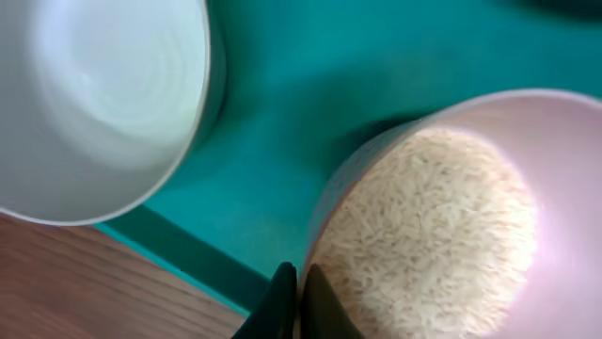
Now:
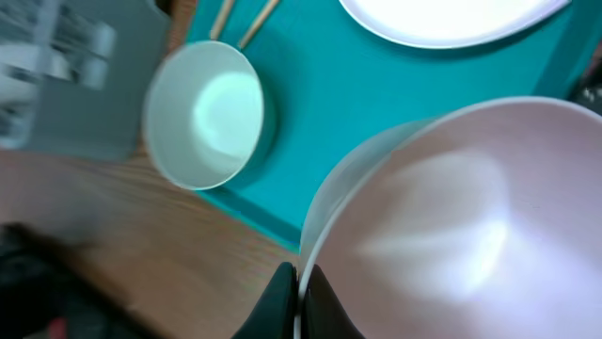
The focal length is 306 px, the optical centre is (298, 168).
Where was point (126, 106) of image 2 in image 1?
out of view
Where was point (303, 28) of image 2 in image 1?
out of view
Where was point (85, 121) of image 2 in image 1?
out of view
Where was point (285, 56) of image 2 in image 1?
out of view
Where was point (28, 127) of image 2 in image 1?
out of view
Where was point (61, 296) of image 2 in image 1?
out of view
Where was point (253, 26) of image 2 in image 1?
out of view
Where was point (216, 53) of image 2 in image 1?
out of view
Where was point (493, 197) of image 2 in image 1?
out of view
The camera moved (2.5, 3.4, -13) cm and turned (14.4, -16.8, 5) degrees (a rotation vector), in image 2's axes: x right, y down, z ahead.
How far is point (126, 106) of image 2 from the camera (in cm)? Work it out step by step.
In image 1: out of view, so can't triangulate
Estimated depth: about 32.0 cm
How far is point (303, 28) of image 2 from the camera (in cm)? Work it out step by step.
In image 1: out of view, so can't triangulate
Estimated depth: about 26.4 cm
